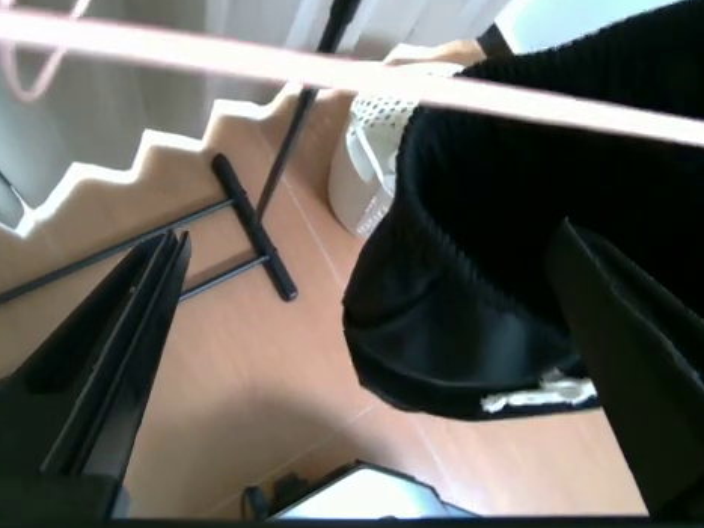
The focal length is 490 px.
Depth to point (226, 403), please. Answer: approximately 110 centimeters
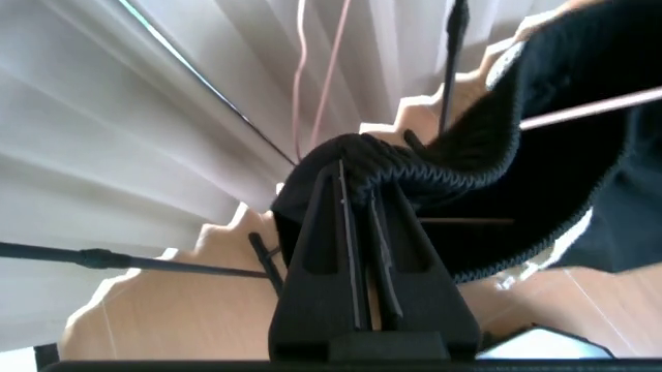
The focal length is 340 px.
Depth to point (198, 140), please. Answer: approximately 91 centimeters
